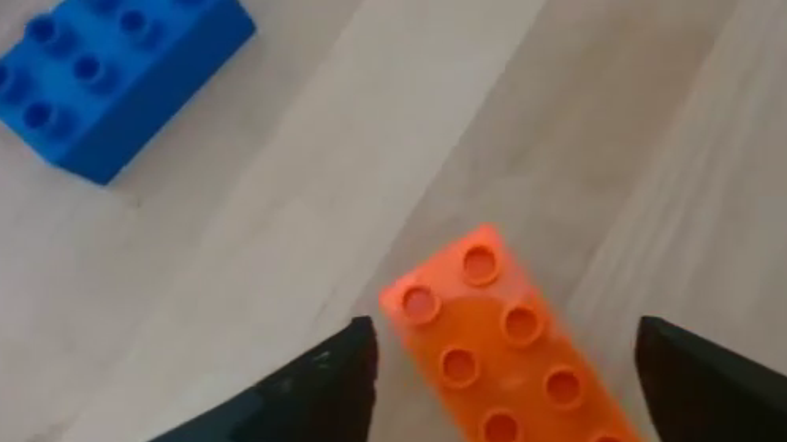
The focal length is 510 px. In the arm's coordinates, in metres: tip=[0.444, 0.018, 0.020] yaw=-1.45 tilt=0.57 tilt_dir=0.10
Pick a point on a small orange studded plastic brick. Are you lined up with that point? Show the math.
Small orange studded plastic brick: at (534, 409)
Going straight down, the gripper lands at: (505, 348)
Gap right in the image ≈ 0.006 m
Gap up in the image ≈ -0.013 m
Image right, in the arm's axes = (cos(yaw), sin(yaw)) = (cos(-1.45), sin(-1.45)) = (0.121, -0.993)
Image up, in the arm's axes = (-sin(yaw), cos(yaw)) = (0.993, 0.121)
Move = gap right * image right + gap up * image up = 0.006 * (0.121, -0.993) + (-0.013) * (0.993, 0.121) = (-0.012, -0.008) m
New position = tip + move = (0.444, 0.018) + (-0.012, -0.008) = (0.432, 0.010) m
Length of the move = sqrt((-0.012)^2 + (-0.008)^2) = 0.014 m
Lined up (within 0.02 m)? 0.014 < 0.02, so yes
